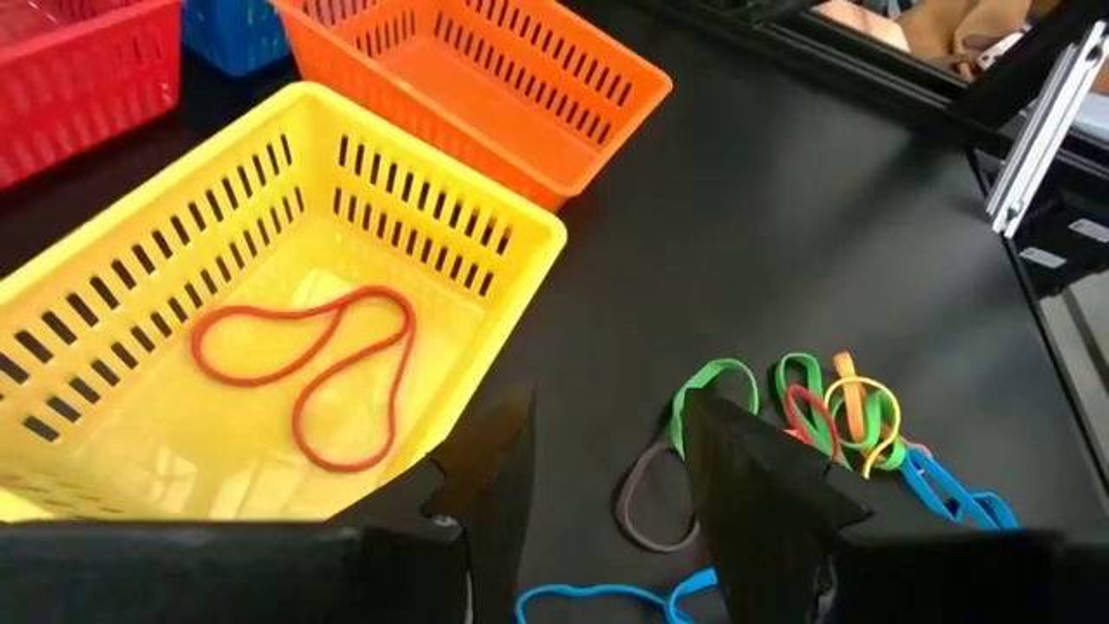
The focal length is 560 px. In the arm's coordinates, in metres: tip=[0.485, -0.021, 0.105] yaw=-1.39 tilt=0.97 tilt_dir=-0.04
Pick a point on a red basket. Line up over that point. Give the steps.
Red basket: at (90, 51)
Where the gripper would land: (497, 538)
Offset right in the image: about -0.160 m
Offset up in the image: about 0.136 m
Image right, in the arm's axes = (cos(yaw), sin(yaw)) = (cos(-1.39), sin(-1.39)) = (0.180, -0.984)
Image up, in the arm's axes = (-sin(yaw), cos(yaw)) = (0.984, 0.180)
Move = offset right * image right + offset up * image up = -0.160 * (0.180, -0.984) + 0.136 * (0.984, 0.180) = (0.105, 0.182) m
Target = tip + move = (0.485, -0.021) + (0.105, 0.182) = (0.590, 0.161) m
Length of the move = sqrt(0.105^2 + 0.182^2) = 0.210 m
Lined up to begin with (within 0.02 m)? 0.210 >= 0.02, so no
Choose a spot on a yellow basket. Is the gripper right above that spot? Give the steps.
Yellow basket: at (314, 207)
Where the gripper would land: (497, 538)
Offset right in the image: about -0.087 m
Offset up in the image: about 0.121 m
Image right, in the arm's axes = (cos(yaw), sin(yaw)) = (cos(-1.39), sin(-1.39)) = (0.180, -0.984)
Image up, in the arm's axes = (-sin(yaw), cos(yaw)) = (0.984, 0.180)
Move = offset right * image right + offset up * image up = -0.087 * (0.180, -0.984) + 0.121 * (0.984, 0.180) = (0.103, 0.107) m
Target = tip + move = (0.485, -0.021) + (0.103, 0.107) = (0.588, 0.086) m
Length of the move = sqrt(0.103^2 + 0.107^2) = 0.149 m
Lined up (within 0.02 m)? 0.149 >= 0.02, so no
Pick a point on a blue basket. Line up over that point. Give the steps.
Blue basket: at (233, 32)
Where the gripper would land: (497, 538)
Offset right in the image: about -0.134 m
Offset up in the image: about 0.188 m
Image right, in the arm's axes = (cos(yaw), sin(yaw)) = (cos(-1.39), sin(-1.39)) = (0.180, -0.984)
Image up, in the arm's axes = (-sin(yaw), cos(yaw)) = (0.984, 0.180)
Move = offset right * image right + offset up * image up = -0.134 * (0.180, -0.984) + 0.188 * (0.984, 0.180) = (0.161, 0.166) m
Target = tip + move = (0.485, -0.021) + (0.161, 0.166) = (0.646, 0.145) m
Length of the move = sqrt(0.161^2 + 0.166^2) = 0.231 m
Lined up to begin with (within 0.02 m)? 0.231 >= 0.02, so no
